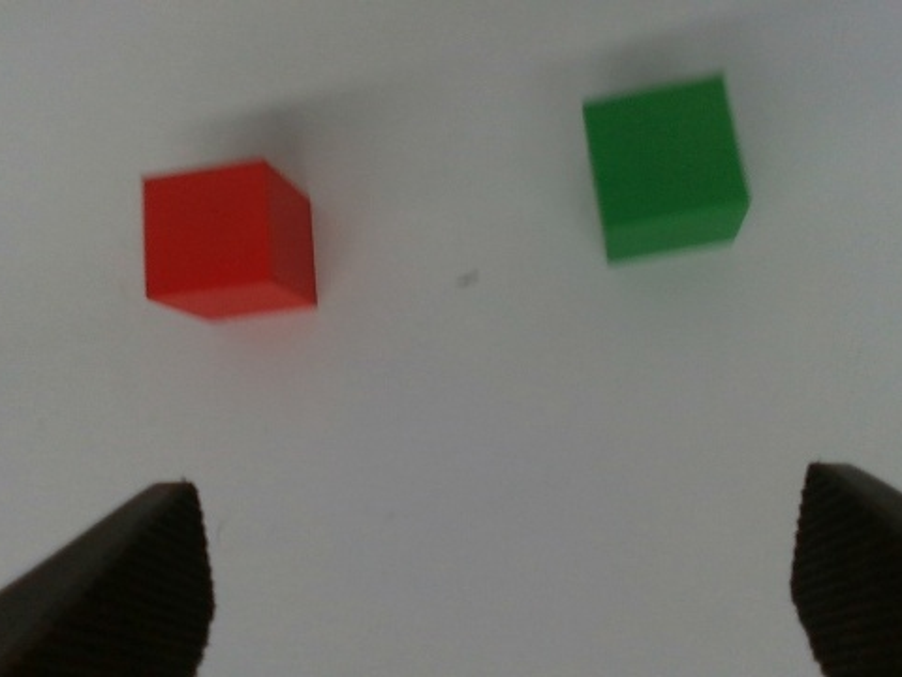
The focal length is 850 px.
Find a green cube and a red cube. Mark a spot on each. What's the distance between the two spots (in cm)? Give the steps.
Green cube: pixel (669, 185), depth ≈ 28.8 cm
Red cube: pixel (228, 213), depth ≈ 30.9 cm
Gap in the image plane ≈ 15.5 cm
Depth gap = 30.9 − 28.8 = 2.1 cm
Total distance = √(gap in the image plane² + depth gap²) = √(15.5² + 2.1²) = 15.6 cm
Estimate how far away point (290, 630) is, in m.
0.339
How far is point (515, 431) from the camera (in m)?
0.338
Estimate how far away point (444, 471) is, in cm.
33.9
